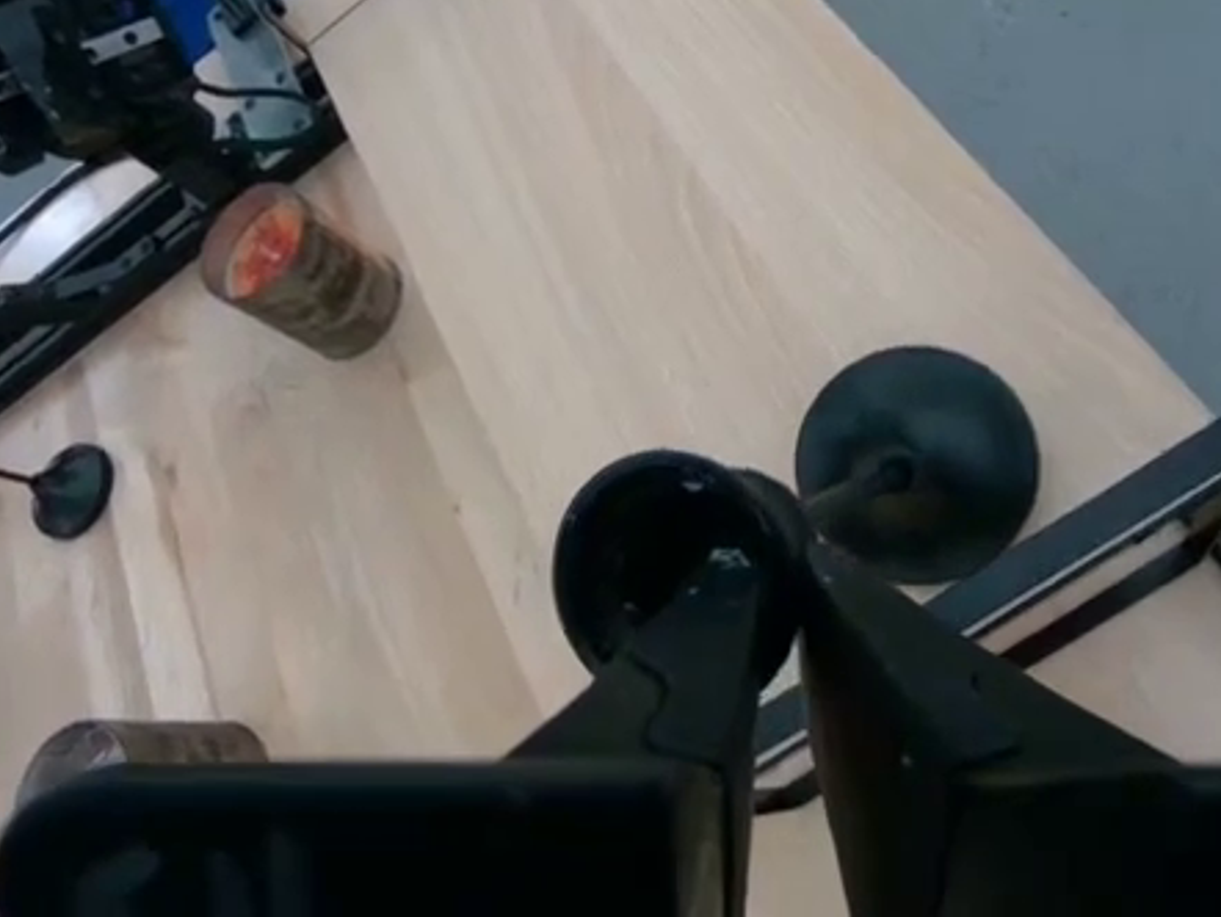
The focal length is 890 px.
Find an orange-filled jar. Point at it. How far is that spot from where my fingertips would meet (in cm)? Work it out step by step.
Where the fingertips would meet: pixel (772, 573), depth: about 10.9 cm
Orange-filled jar: pixel (283, 266), depth: about 49.6 cm
Ahead = object depth - fingertip depth = 49.6 - 10.9 = 38.7 cm
Right of the fingertips: about -23.7 cm
Down from the fingertips: about -10.6 cm
Distance = sqrt(ahead^2 + right^2 + down^2) = sqrt(38.7^2 + (-23.7)^2 + (-10.6)^2) = 46.6 cm
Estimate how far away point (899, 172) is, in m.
0.302
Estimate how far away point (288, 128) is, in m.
0.625
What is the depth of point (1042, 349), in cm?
26.6
